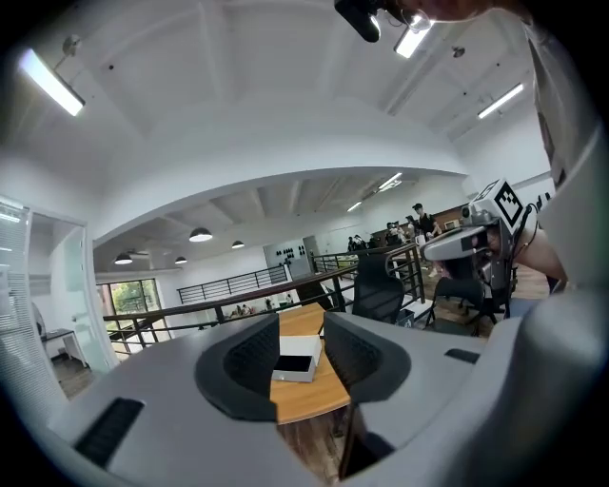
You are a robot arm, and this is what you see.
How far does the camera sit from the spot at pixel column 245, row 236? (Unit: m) Close to 6.28m.
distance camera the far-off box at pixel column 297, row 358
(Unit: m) Its depth is about 0.53m.
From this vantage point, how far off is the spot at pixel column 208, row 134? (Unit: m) Estimated at 1.38m.
